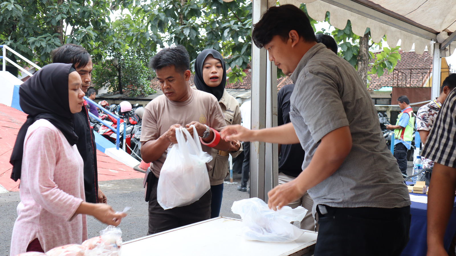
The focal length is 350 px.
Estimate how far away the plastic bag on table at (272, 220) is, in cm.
177.8
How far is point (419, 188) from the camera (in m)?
2.898
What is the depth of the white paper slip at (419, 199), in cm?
265.2
